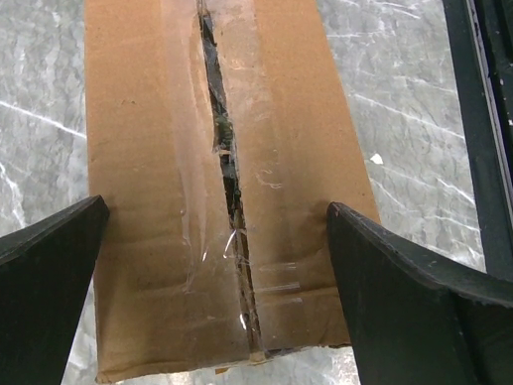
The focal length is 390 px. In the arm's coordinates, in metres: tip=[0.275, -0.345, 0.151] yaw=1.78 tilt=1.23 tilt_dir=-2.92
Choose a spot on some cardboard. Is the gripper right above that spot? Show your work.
Cardboard: at (194, 292)
Going straight down, the gripper lands at: (214, 212)
Gap right in the picture ~ -0.007 m
Gap up in the picture ~ -0.029 m
Picture right, in the arm's axes = (cos(yaw), sin(yaw)) = (cos(1.78), sin(1.78)) = (-0.208, 0.978)
Picture up, in the arm's axes = (-sin(yaw), cos(yaw)) = (-0.978, -0.208)
Move = gap right * picture right + gap up * picture up = -0.007 * (-0.208, 0.978) + (-0.029) * (-0.978, -0.208) = (0.030, -0.001) m
New position = tip + move = (0.275, -0.345) + (0.030, -0.001) = (0.305, -0.346) m
Length of the move = sqrt(0.030**2 + (-0.001)**2) = 0.030 m
Lined up (within 0.02 m)? 0.030 >= 0.02, so no
